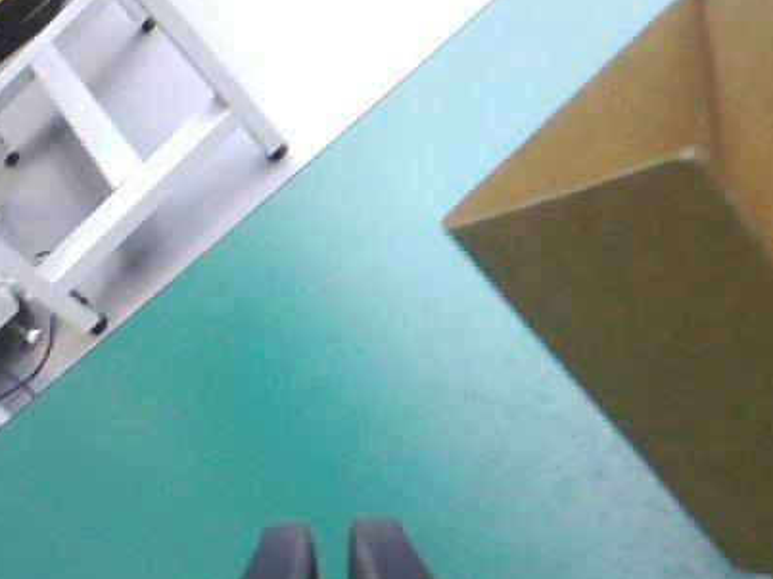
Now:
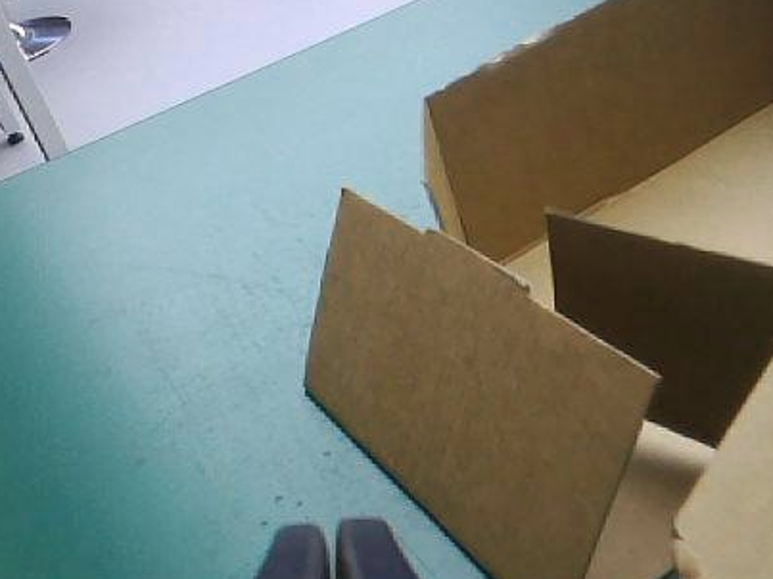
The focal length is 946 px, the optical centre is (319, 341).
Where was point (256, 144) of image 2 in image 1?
[440, 161]
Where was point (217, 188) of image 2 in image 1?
[411, 234]
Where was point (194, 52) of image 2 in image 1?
out of view
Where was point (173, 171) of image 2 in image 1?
[356, 211]
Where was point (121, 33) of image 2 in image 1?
out of view
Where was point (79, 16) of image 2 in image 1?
out of view
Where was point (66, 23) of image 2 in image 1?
out of view
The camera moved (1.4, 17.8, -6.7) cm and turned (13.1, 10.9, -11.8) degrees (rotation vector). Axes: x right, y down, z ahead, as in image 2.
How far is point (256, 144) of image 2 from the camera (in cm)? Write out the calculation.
Match in image 1: (440, 161)
Lens distortion: small
With the camera's turn undone = (440, 161) rotated by (-13.1, -10.9, 11.8) degrees = (271, 389)
Disparity in y = 389 − 144 = 245 px
Pixels from centre = 389 − 341 = 48 px
Depth = (focal length × move down − pixels from centre × move ahead) / disparity = (946 × 17.8 − 48 × (-6.7)) / 245 = (16838.8 − (-321.6)) / 245 = 17160.4 / 245 = 70.0 cm
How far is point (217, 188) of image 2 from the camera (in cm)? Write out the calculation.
Match in image 1: (411, 234)
Lens distortion: small
With the camera's turn undone = (411, 234) rotated by (-13.1, -10.9, 11.8) degrees = (229, 453)
Disparity in y = 453 − 188 = 265 px
Pixels from centre = 453 − 341 = 112 px
Depth = (focal length × move down − pixels from centre × move ahead) / disparity = (946 × 17.8 − 112 × (-6.7)) / 265 = (16838.8 − (-750.4)) / 265 = 17589.2 / 265 = 66.4 cm
